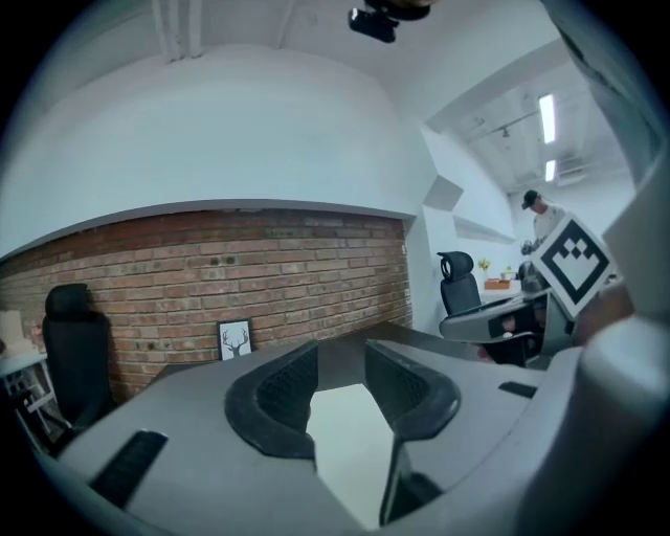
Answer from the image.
Pixel (332, 399) lies at roughly 0.305 meters from the camera.
From the lens, pixel (330, 149) is about 0.699 meters away.
Of the two, pixel (241, 315) and pixel (479, 233), the one nearest the camera is pixel (241, 315).
Of pixel (415, 294) and pixel (240, 161), the one nearer the lens is pixel (240, 161).
